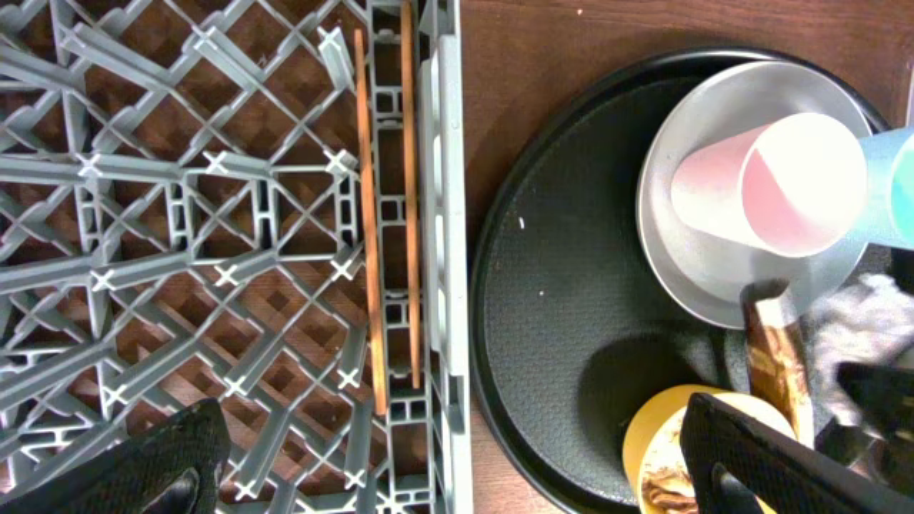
Prompt: Would at least one of these be false in the camera view: 'the pink cup is right of the gripper', 'the gripper is left of the pink cup'?
Response: No.

Prompt: If the robot was trying to centre the pink cup, did its aim overshoot to the right?
Response: No.

